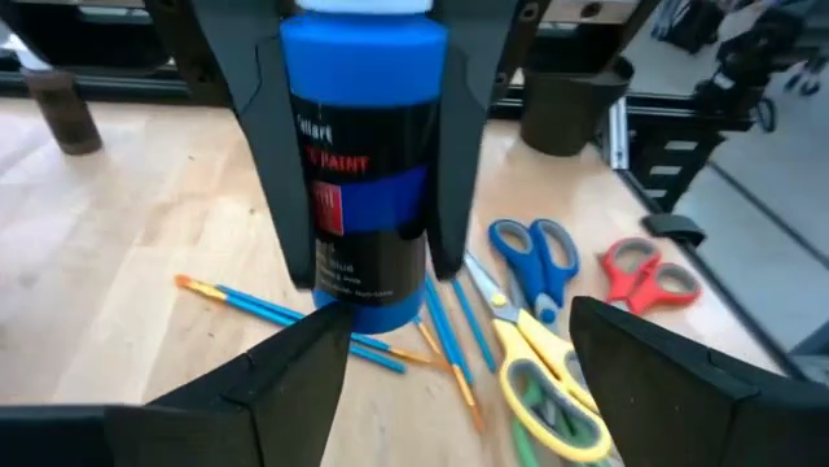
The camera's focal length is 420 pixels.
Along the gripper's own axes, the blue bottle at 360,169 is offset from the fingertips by 2.2 cm left, 3.9 cm up and 0.9 cm back.
